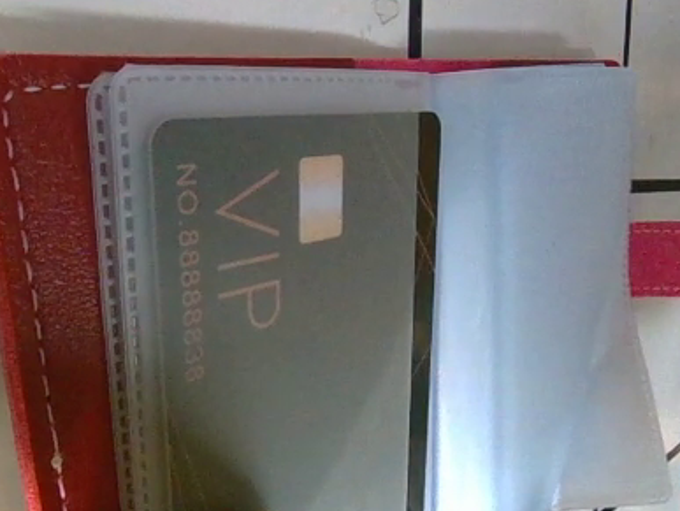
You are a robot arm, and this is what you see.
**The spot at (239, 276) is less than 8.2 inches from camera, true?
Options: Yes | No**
Yes

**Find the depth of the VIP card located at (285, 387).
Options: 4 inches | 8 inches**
4 inches

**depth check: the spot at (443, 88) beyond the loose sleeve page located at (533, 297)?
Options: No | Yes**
No

